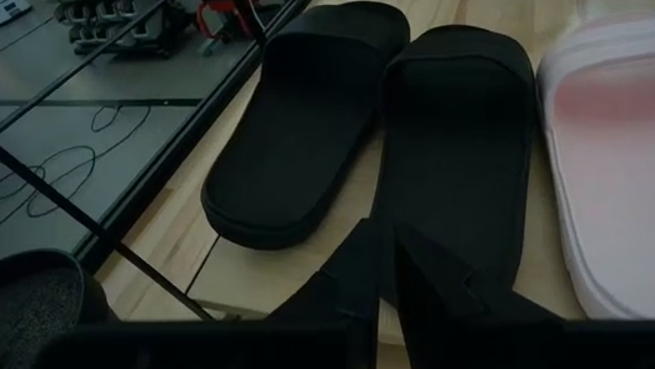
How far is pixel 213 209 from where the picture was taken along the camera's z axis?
274mm

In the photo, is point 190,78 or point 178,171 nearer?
point 178,171

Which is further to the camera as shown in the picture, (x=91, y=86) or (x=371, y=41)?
(x=91, y=86)

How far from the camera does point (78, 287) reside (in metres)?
0.225

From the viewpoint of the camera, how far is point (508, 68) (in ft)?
0.828

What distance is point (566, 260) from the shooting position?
0.212m

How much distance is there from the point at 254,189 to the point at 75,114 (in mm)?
3099

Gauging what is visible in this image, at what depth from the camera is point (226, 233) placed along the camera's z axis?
0.891ft

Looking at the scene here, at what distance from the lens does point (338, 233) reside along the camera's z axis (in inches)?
10.42

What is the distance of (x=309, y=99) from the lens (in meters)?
0.344

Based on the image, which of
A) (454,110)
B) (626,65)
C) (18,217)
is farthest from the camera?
(18,217)

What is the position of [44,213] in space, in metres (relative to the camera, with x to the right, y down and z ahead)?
(-1.443, 0.146, 2.136)

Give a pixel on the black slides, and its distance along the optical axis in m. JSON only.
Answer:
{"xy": [459, 143], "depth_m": 0.285}

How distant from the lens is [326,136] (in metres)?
0.313

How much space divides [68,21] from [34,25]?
106.6 cm

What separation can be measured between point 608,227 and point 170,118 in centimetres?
250.7

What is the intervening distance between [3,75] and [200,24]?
183.3 cm

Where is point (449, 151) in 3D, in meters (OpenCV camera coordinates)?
(0.086, -0.023, 0.282)
